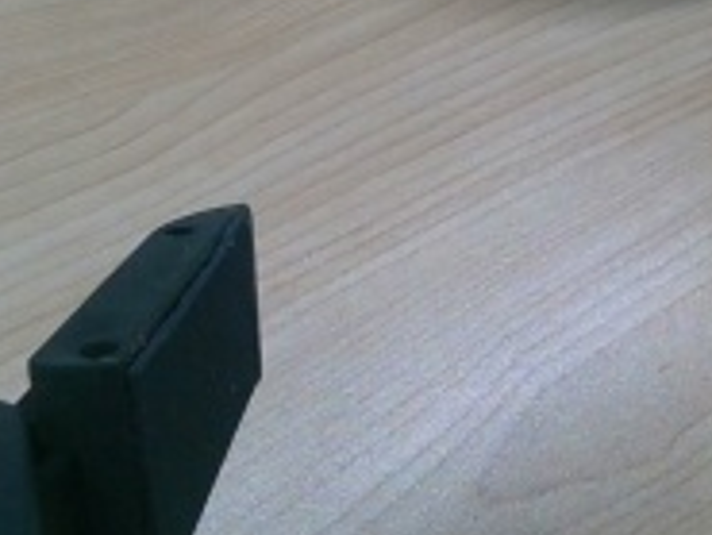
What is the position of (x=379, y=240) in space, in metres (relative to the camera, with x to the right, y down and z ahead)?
(0.005, -0.006, 0.180)

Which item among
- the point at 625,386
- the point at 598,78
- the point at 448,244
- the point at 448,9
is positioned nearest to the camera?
the point at 625,386

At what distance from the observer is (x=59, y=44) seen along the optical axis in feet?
0.751

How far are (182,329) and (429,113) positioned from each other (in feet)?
0.450

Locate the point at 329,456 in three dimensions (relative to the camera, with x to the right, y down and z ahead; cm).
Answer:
(-0.4, 3.3, 15.0)

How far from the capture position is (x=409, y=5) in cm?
23.5

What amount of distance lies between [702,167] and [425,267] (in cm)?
7.2

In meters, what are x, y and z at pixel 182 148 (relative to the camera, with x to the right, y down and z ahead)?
(-0.040, -0.029, 0.201)

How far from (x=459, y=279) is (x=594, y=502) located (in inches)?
2.06

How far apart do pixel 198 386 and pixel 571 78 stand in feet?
0.517

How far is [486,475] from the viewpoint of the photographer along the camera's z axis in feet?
0.477

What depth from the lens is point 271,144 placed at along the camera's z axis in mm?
200

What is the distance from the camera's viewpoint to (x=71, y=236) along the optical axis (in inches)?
7.31

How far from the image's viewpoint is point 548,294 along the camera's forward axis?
16.9 centimetres

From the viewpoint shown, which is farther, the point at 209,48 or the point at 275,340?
the point at 209,48

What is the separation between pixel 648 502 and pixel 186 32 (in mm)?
167

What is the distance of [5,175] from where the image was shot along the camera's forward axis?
0.651 ft

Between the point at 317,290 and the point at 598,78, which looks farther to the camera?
the point at 598,78

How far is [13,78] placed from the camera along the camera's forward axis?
22.0 cm

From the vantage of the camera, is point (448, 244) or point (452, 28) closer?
point (448, 244)

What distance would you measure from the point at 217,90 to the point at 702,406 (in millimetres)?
137

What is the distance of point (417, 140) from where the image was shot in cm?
19.9

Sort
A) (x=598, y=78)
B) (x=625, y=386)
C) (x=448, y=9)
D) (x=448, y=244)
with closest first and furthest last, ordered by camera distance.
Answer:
(x=625, y=386), (x=448, y=244), (x=598, y=78), (x=448, y=9)
